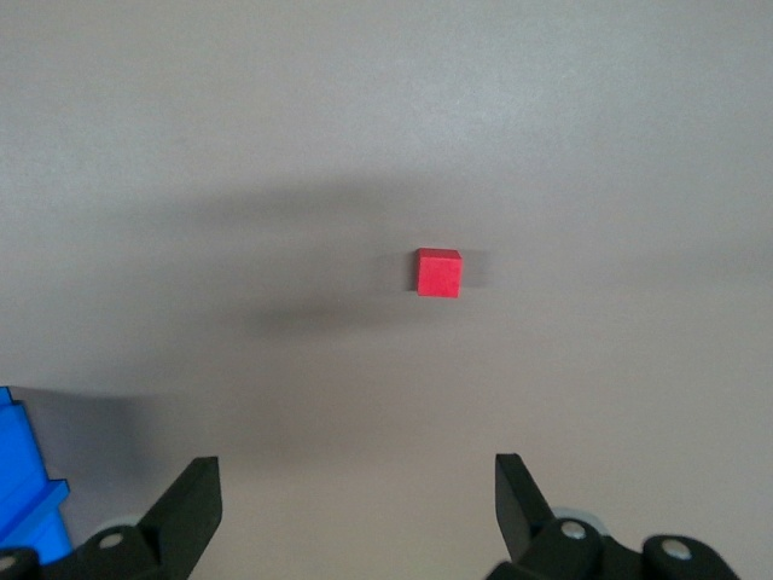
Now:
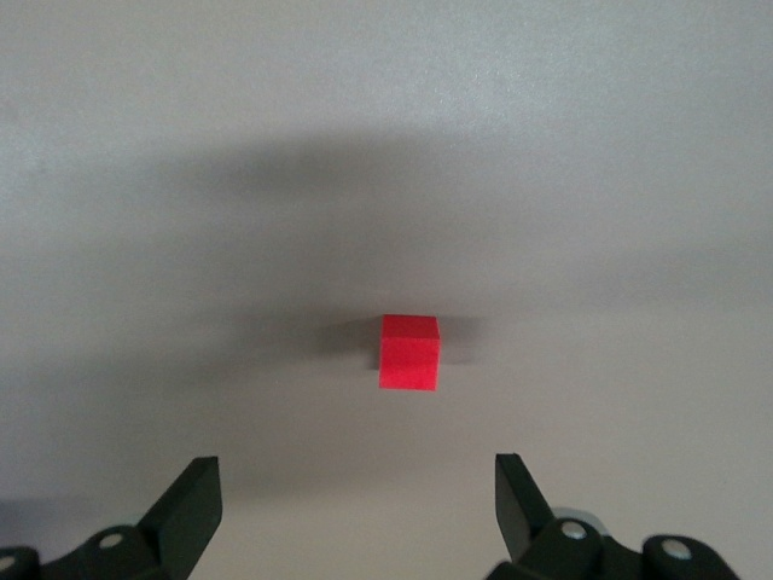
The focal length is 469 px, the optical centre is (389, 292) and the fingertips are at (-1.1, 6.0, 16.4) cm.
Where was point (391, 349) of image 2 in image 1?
[425, 266]
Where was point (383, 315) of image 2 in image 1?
[417, 249]
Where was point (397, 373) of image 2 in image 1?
[430, 284]
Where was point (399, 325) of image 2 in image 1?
[430, 252]
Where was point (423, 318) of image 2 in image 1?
[448, 250]
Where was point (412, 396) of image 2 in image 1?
[441, 303]
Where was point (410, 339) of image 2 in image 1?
[439, 259]
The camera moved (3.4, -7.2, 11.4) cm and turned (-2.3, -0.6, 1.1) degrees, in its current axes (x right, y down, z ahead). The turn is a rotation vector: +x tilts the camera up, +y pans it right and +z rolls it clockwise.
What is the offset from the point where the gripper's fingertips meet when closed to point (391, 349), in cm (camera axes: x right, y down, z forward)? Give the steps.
Match in image 1: (425, 266)
Lens distortion: small
With the camera's turn undone = (425, 266) rotated by (2.3, 0.6, -1.1) degrees = (429, 246)
Disparity in y = 246 - 349 = -103 px
Pixels from centre = 246 - 292 = -46 px
Depth = (focal length · move down - pixels from centre · move ahead) / disparity = (469 · (-7.2) - (-46) · 11.4) / (-103) = (-3376.8 - (-524.4)) / (-103) = -2852.4 / (-103) = 27.7 cm
Right of the camera = (x - centre x) · depth / focal length = (391 - 389) · 27.7 / 469 = 0.1 cm
Down from the camera = (y - centre y) · depth / focal length = (349 - 292) · 27.7 / 469 = 3.4 cm
From the fingertips = (right, down, depth) - fingertips = (0.1, 3.4, 27.7) - (-1.1, 6.0, 16.4) = (1.2, -2.6, 11.3) cm
Between the fingers? no
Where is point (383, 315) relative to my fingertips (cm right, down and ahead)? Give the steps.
Match in image 1: (417, 249)
Lens distortion: small
With the camera's turn undone = (417, 249) rotated by (2.3, 0.6, -1.1) degrees = (421, 229)
Disparity in y = 229 - 315 = -86 px
Pixels from centre = 229 - 292 = -63 px
Depth = (focal length · move down - pixels from centre · move ahead) / disparity = (469 · (-7.2) - (-63) · 11.4) / (-86) = (-3376.8 - (-718.2)) / (-86) = -2658.6 / (-86) = 30.9 cm
Right of the camera = (x - centre x) · depth / focal length = (383 - 389) · 30.9 / 469 = -0.4 cm
Down from the camera = (y - centre y) · depth / focal length = (315 - 292) · 30.9 / 469 = 1.5 cm
From the fingertips = (right, down, depth) - fingertips = (-0.4, 1.5, 30.9) - (-1.1, 6.0, 16.4) = (0.7, -4.5, 14.5) cm
Between the fingers? no
